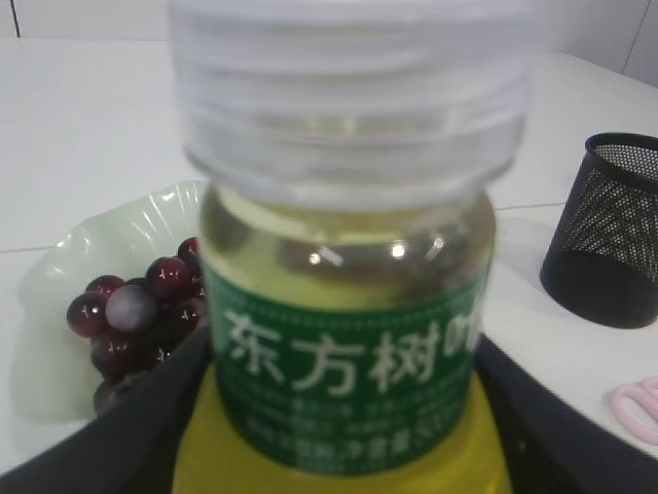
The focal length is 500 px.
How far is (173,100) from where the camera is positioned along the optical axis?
624 millimetres

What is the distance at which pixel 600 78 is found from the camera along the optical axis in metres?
0.897

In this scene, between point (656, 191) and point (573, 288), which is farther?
point (573, 288)

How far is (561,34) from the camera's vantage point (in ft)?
3.440

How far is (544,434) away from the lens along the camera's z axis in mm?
76

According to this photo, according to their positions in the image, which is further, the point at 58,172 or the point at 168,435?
the point at 58,172

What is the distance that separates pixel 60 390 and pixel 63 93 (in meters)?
0.474

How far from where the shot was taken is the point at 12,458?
0.221 metres

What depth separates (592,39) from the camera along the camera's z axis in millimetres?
1082

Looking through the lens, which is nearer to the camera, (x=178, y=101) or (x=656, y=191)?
(x=656, y=191)

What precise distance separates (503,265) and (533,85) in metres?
0.547

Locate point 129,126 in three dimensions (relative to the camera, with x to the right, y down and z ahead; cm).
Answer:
(-21.5, -11.2, 54.6)

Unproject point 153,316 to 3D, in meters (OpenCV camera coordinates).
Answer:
(-0.070, 0.034, 0.202)

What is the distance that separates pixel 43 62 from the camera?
70.8 centimetres

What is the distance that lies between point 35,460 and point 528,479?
0.072m

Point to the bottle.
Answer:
(344, 341)

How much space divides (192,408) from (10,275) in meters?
0.289

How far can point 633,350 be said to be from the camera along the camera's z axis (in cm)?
31.3
